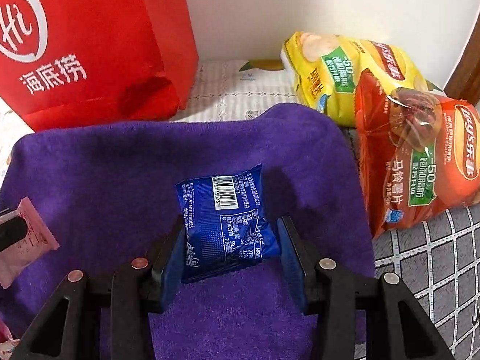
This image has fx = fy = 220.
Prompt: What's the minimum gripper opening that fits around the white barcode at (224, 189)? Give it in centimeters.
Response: 1.2 centimetres.

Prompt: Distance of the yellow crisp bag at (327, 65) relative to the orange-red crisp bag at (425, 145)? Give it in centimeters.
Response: 10.2 centimetres.

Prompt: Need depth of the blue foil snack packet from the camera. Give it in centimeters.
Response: 10.4 centimetres.

